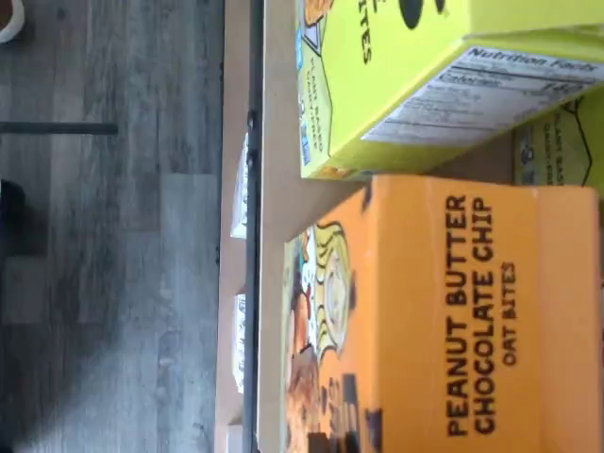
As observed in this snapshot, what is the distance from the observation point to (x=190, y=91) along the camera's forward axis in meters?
0.995

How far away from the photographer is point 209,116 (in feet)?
3.271

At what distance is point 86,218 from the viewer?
94.1 cm

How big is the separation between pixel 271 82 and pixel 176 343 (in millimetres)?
750

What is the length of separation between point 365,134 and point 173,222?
0.818m

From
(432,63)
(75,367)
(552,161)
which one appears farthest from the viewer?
(75,367)

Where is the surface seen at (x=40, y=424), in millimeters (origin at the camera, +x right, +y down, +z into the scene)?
(-422, 292, 895)

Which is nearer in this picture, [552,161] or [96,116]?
[552,161]

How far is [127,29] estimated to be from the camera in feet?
3.240

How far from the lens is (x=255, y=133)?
282 mm

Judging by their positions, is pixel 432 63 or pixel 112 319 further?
pixel 112 319

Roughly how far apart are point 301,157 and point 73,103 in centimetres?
82.3

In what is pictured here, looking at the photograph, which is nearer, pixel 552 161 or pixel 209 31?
pixel 552 161

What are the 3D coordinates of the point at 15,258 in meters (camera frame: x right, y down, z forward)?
(-0.471, 0.034, 0.916)

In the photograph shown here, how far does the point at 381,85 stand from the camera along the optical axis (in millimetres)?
165

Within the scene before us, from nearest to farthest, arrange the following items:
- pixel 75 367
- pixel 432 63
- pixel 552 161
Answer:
pixel 432 63
pixel 552 161
pixel 75 367

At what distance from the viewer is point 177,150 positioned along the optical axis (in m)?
0.981

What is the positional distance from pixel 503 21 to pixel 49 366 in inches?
37.09

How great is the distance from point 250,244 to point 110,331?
708 mm

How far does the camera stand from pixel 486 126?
0.179 metres

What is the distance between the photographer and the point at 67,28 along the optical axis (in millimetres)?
970

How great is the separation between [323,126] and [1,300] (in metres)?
0.855

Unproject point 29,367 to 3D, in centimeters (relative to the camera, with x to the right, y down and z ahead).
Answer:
(-44.1, 20.6, 90.2)
